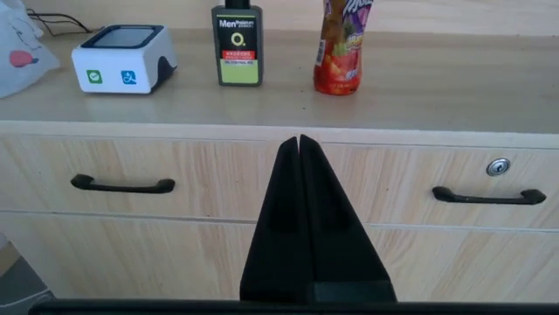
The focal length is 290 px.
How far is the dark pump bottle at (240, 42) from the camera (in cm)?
38.9
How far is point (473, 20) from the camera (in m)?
0.69
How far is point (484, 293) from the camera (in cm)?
50.7
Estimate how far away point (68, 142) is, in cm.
34.3
